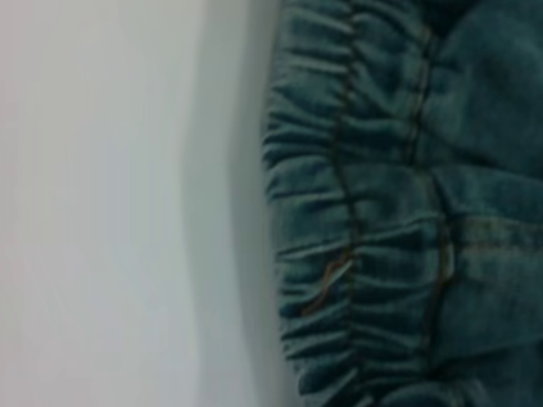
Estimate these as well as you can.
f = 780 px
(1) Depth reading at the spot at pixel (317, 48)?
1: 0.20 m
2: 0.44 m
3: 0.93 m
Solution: 1: 0.20 m
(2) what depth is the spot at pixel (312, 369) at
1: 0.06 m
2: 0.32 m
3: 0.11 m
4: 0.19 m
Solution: 4: 0.19 m
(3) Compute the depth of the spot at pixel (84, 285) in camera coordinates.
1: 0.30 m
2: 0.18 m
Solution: 2: 0.18 m
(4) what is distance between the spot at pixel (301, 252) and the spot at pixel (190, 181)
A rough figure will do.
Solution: 0.03 m
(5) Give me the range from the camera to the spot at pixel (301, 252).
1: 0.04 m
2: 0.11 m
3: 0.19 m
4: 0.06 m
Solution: 3: 0.19 m
